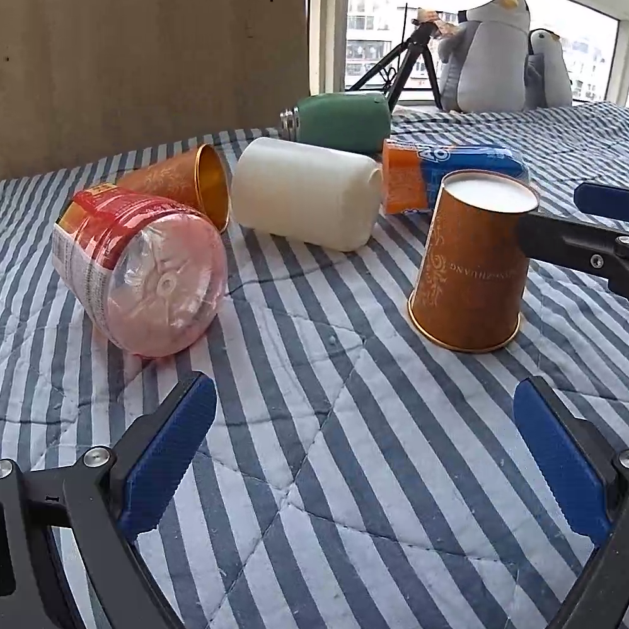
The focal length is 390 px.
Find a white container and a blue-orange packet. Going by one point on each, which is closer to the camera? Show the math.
White container: pixel (305, 193), depth: about 25.4 cm
Blue-orange packet: pixel (414, 170), depth: about 29.9 cm
Comparison: 25.4 < 29.9
Closer: white container
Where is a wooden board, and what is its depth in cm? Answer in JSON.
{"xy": [141, 23], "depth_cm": 38.9}
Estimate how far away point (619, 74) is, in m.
0.882
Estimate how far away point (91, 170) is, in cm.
40.1
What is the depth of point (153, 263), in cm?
16.7
